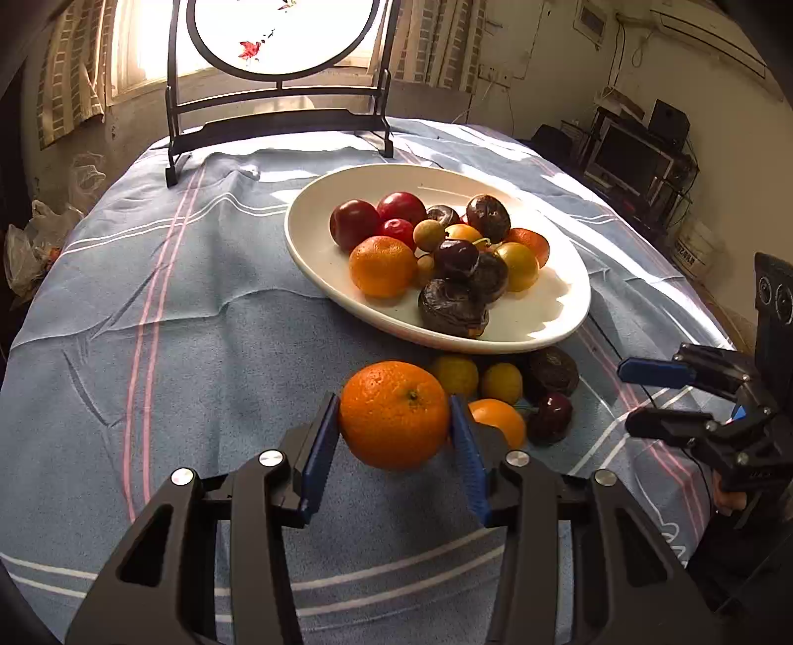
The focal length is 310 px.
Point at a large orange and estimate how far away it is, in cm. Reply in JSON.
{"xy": [394, 414], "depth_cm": 10.2}
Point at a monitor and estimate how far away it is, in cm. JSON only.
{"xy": [629, 158], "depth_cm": 102.7}
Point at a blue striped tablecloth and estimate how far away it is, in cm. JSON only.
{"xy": [174, 307], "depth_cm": 17.5}
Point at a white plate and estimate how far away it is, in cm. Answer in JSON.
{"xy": [317, 248], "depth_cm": 21.8}
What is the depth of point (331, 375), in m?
0.162
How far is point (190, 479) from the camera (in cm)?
6.1
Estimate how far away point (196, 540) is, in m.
0.047
